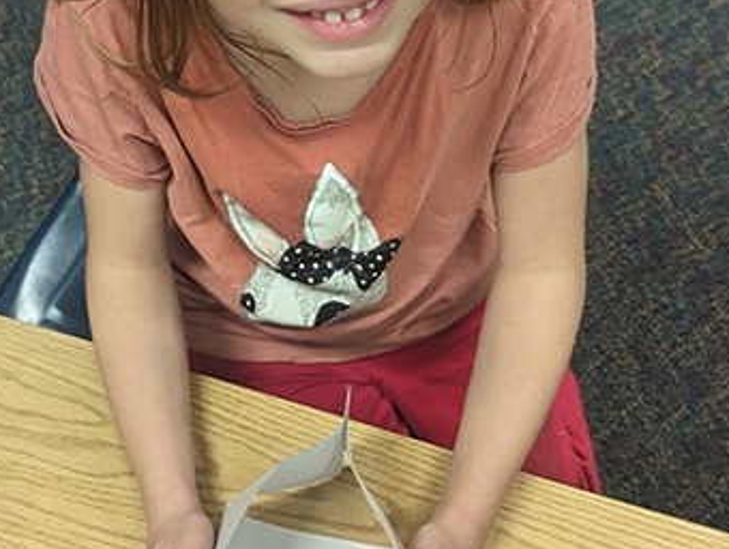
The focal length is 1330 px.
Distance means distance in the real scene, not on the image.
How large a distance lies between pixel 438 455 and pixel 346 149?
196 millimetres

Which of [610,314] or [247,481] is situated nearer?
[247,481]

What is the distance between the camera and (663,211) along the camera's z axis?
5.39 ft

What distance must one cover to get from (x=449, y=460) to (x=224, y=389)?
0.14 meters

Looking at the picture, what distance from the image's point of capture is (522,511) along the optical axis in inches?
28.9

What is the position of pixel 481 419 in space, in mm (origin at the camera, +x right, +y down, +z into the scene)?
(70, 87, 831)

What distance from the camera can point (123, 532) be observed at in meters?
0.72

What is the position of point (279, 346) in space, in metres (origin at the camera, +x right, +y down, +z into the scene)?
(-0.06, 0.05, 0.99)

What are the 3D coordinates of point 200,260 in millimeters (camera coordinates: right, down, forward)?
(-116, -10, 939)

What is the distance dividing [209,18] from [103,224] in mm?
201

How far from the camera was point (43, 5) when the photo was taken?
5.94 feet

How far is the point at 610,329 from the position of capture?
1571 millimetres

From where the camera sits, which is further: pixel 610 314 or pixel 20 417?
pixel 610 314

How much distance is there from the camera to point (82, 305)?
1.01m

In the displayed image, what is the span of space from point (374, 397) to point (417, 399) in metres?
0.04

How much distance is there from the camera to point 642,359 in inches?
61.3

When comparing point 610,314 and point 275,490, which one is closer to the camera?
point 275,490

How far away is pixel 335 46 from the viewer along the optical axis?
677mm

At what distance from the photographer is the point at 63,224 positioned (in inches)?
40.7

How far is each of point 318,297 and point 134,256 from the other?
0.13 meters

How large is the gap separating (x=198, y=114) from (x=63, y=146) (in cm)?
94
